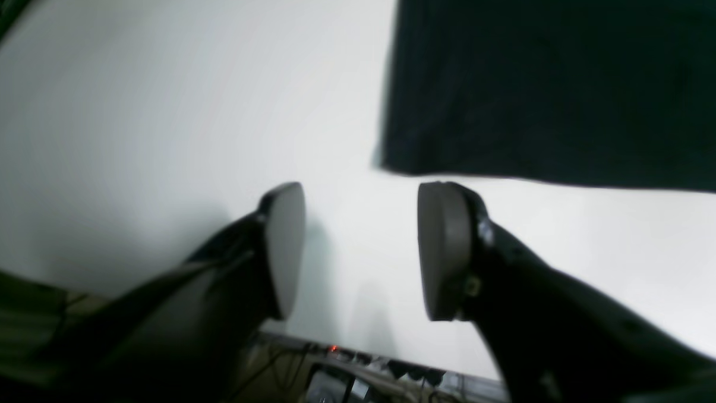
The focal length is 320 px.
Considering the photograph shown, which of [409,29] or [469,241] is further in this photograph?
[409,29]

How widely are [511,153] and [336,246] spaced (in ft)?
0.390

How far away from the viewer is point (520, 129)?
196mm

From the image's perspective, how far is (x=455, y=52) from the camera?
0.721 ft

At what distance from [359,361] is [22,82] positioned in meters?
0.402

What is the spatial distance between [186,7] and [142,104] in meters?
0.111

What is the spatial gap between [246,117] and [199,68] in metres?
0.074

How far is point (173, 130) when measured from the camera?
24.4cm

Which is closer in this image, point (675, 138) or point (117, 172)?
point (675, 138)

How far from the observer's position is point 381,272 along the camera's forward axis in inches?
7.07

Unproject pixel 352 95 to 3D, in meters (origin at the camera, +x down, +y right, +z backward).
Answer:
(-0.074, -0.004, -0.226)

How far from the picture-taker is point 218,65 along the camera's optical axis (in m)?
0.262

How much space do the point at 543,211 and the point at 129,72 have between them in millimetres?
340

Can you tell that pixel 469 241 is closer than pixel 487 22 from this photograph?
Yes

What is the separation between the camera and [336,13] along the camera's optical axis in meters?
0.257

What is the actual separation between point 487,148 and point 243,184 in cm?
15.8

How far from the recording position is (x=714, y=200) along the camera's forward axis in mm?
163

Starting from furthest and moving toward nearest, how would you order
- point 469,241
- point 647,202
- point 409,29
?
1. point 409,29
2. point 647,202
3. point 469,241

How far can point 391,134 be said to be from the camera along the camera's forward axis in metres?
0.207

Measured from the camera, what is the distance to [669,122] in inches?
7.00

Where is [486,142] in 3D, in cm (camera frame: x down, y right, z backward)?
(-3.6, 7.9, -19.7)

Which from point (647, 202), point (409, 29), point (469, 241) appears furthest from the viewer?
point (409, 29)

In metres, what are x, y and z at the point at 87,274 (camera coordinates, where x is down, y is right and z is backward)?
(0.049, -0.179, -0.215)
